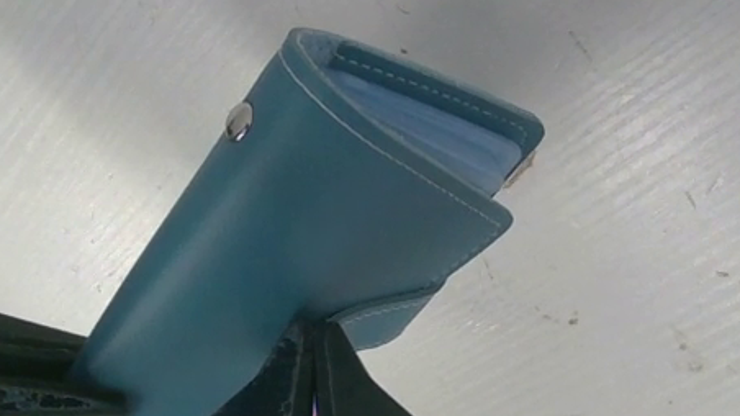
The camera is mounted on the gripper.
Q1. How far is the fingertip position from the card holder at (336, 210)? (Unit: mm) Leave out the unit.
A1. 36

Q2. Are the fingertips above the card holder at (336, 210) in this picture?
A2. no

